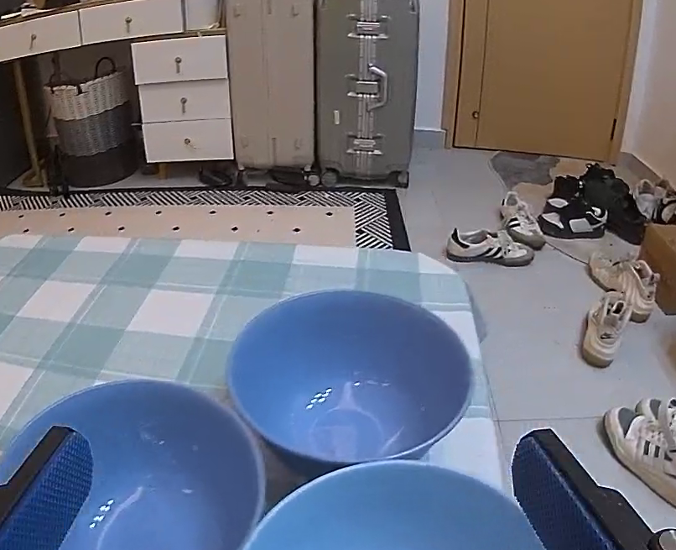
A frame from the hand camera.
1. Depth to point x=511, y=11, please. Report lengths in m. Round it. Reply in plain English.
Its depth is about 2.3 metres.
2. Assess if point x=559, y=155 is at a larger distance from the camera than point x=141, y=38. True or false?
True
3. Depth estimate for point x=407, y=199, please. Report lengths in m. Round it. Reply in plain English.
It's roughly 2.1 metres from the lens.
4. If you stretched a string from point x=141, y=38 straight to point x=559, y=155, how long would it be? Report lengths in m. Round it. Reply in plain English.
That's roughly 2.3 metres.
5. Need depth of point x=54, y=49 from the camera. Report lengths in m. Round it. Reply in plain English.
It's roughly 1.8 metres from the lens.
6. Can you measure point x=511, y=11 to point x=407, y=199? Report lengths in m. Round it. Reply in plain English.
Around 1.2 metres, point to point.
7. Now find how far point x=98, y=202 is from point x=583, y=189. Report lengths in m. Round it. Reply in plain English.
roughly 2.1 metres
